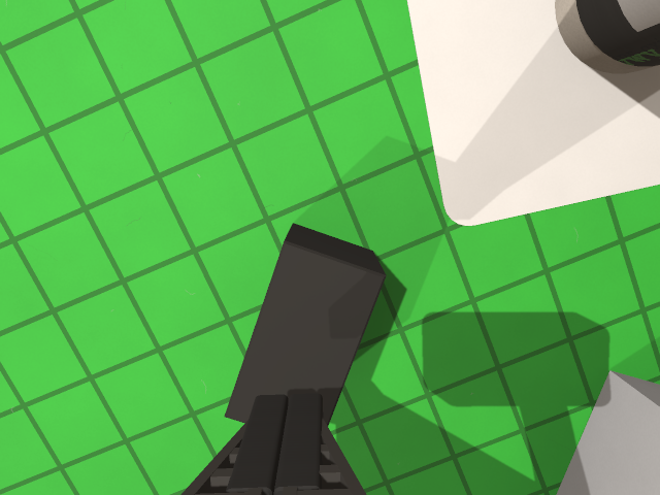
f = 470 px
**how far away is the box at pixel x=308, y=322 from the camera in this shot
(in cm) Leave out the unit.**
15.4

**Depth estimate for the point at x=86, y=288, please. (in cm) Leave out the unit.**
19.6

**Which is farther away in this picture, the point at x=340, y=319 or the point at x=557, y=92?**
point at x=557, y=92

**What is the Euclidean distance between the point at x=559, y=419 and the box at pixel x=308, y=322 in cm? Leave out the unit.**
13.4

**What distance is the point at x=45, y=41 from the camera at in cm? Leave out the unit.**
17.8

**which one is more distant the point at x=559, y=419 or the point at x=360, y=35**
point at x=559, y=419

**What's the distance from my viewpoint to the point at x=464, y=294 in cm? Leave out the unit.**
19.9

